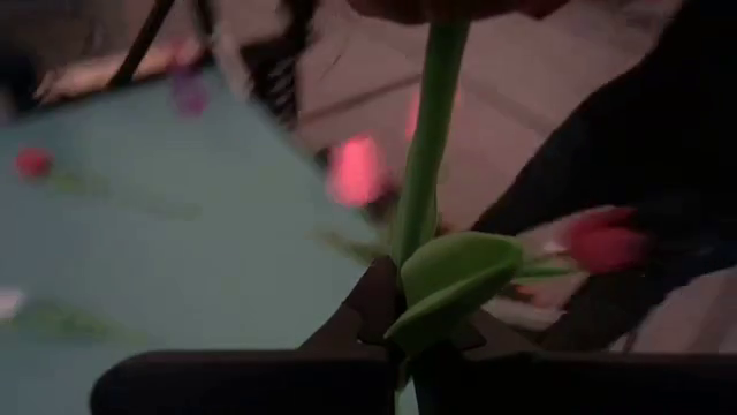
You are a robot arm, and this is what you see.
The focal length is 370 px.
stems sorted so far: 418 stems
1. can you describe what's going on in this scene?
a dark gripper is holding a green flower stem with a leaf up close. more flowers, mostly pink or red, are scattered around, some of them lying on a pale table to the left. the picture is dim and the background is blurry.
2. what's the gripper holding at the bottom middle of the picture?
a flower stem with a leaf
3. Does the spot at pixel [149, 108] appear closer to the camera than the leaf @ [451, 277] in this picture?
no
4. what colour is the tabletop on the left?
pale blue-green
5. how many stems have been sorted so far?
418 stems have been sorted so far.
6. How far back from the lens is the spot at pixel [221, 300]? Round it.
52 cm
